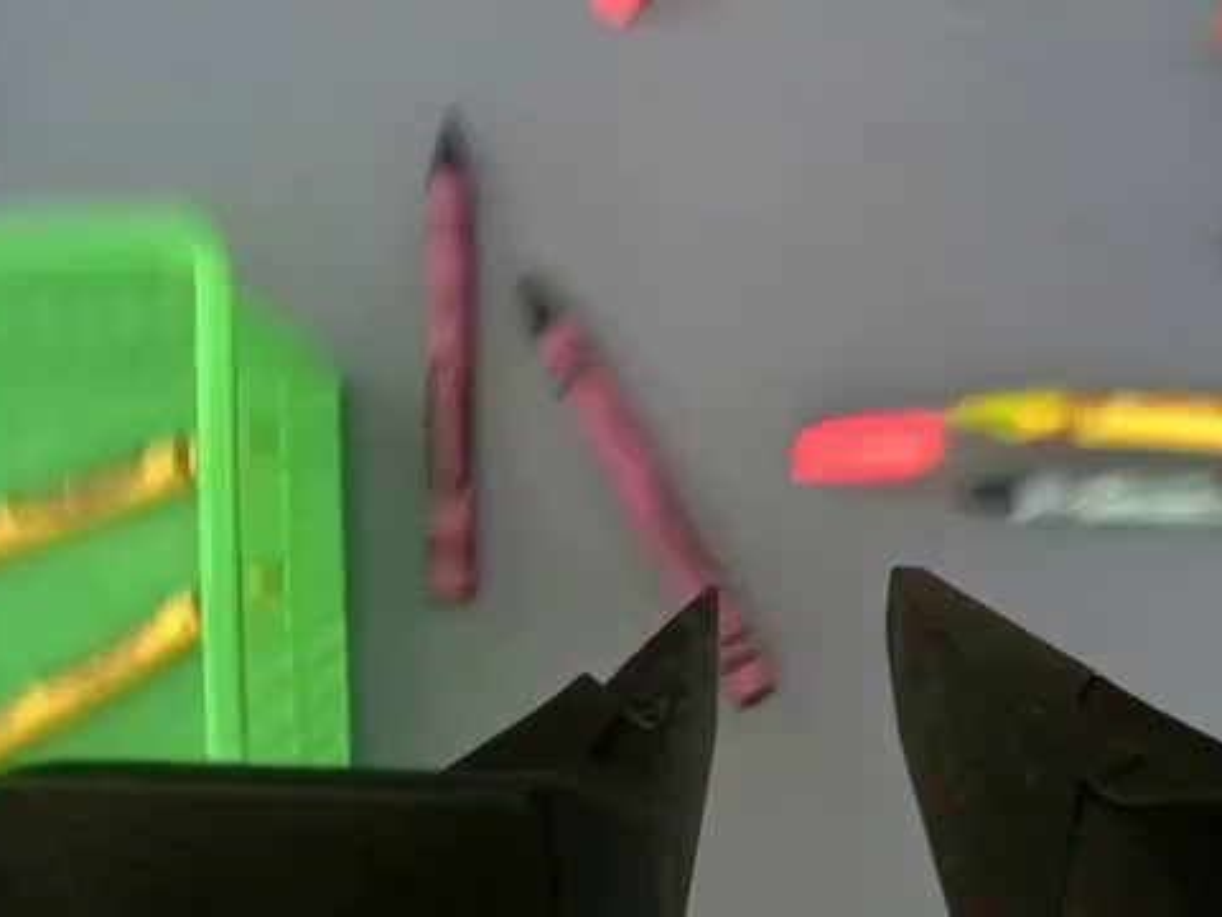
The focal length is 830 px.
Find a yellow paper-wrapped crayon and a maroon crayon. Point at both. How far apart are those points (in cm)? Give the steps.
Yellow paper-wrapped crayon: at (1121, 419), depth: about 15.0 cm
Maroon crayon: at (449, 194), depth: about 15.7 cm
Difference across the image: about 13.2 cm
Depth difference = 15.7 - 15.0 = 0.7 cm
Straight-line distance = sqrt(difference across the image^2 + depth difference^2) = sqrt(13.2^2 + 0.7^2) = 13.2 cm
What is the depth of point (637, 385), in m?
0.161
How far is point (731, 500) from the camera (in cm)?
16.0
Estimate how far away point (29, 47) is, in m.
0.167
